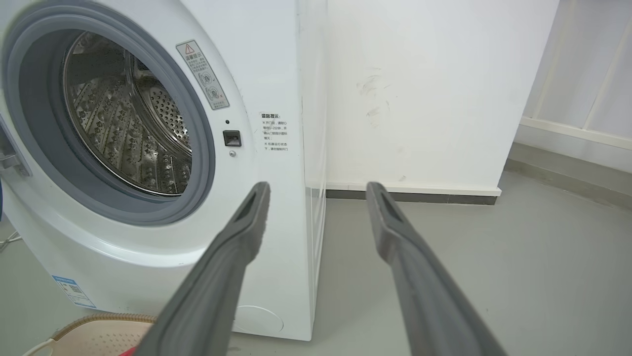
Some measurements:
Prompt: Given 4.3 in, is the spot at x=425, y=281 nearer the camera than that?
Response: yes

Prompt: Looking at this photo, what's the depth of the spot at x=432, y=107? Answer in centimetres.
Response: 83.3 cm

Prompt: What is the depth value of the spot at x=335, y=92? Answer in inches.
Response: 33.7 in

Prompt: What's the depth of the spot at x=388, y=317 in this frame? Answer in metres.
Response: 0.595 m

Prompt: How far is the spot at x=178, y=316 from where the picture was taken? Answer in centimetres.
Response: 5.7 cm

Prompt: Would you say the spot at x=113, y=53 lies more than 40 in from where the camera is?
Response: no

